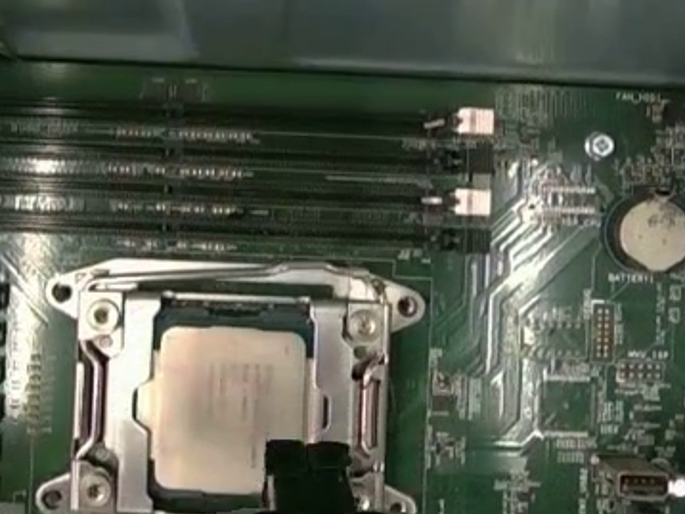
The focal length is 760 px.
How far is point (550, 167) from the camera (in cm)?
21.0
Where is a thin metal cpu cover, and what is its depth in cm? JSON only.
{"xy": [209, 358], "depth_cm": 19.8}
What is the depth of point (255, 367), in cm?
19.8
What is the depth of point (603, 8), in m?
0.138
